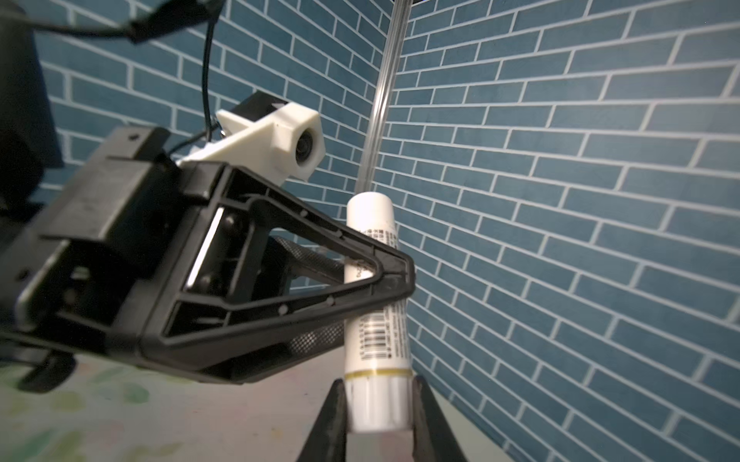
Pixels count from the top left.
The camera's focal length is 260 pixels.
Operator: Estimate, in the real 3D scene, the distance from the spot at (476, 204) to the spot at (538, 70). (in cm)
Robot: about 25.1 centimeters
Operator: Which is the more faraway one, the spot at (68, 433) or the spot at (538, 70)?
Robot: the spot at (538, 70)
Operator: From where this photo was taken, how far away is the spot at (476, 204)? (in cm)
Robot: about 56.0 centimeters
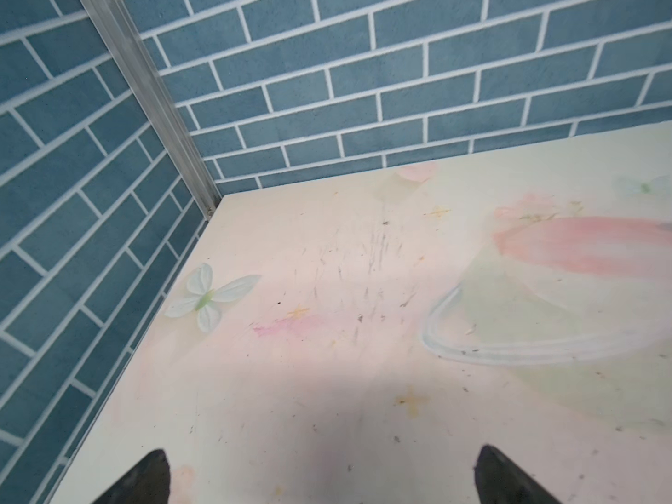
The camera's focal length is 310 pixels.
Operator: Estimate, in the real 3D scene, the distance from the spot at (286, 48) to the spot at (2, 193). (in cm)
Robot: about 34.6 centimeters
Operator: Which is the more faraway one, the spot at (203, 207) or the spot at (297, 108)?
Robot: the spot at (203, 207)
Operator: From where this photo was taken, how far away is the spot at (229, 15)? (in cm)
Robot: about 41.1 centimeters
